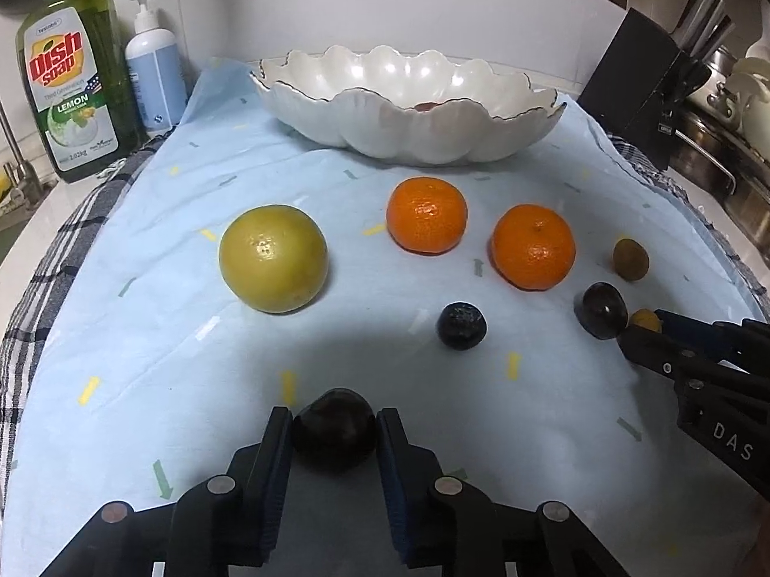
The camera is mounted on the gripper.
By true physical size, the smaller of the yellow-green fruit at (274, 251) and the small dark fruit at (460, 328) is the small dark fruit.
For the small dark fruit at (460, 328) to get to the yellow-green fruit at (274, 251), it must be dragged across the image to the left.
